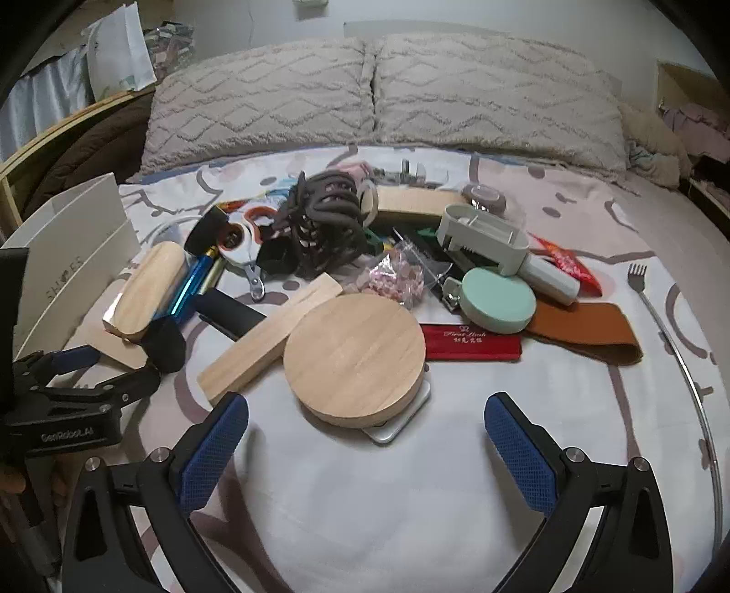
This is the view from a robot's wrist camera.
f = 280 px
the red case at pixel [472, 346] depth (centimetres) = 14.5
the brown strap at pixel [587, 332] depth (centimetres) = 13.9
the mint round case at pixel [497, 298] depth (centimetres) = 15.1
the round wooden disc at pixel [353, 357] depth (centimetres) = 12.4
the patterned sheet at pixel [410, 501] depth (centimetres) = 9.7
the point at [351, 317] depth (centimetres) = 13.8
